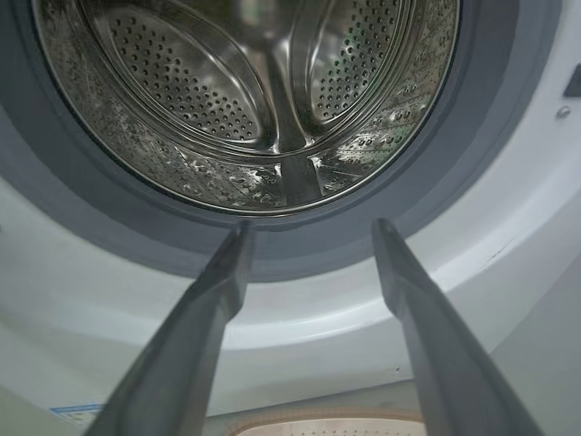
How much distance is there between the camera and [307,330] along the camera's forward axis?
32.8 centimetres

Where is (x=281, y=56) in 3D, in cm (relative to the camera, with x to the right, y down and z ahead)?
(-1.6, -28.3, 51.5)

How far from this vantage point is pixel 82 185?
0.216 m

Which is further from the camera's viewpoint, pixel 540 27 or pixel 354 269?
pixel 354 269

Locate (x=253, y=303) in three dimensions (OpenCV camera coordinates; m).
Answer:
(-0.036, 0.084, 0.303)

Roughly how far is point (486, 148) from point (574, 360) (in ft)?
1.841

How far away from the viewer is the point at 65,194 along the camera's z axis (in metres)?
0.205

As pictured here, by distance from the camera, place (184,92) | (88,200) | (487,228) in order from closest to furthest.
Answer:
(88,200)
(487,228)
(184,92)

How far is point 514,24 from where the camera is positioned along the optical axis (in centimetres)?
15.2

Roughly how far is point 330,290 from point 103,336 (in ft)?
0.697

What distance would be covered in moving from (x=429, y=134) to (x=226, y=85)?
415mm

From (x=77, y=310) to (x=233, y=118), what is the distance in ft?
1.410

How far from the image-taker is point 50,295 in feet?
0.853

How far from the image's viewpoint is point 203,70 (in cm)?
53.0

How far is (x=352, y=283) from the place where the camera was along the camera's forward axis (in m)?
0.302

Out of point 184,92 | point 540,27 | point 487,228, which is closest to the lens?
point 540,27

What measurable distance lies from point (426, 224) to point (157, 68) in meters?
0.518

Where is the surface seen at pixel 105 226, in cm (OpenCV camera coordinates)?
(-13.2, 0.6, 22.5)

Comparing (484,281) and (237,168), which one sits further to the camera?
(237,168)

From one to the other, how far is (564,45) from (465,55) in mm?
62

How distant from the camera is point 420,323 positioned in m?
0.065

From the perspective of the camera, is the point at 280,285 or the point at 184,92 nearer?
the point at 280,285

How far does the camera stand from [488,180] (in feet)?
0.751
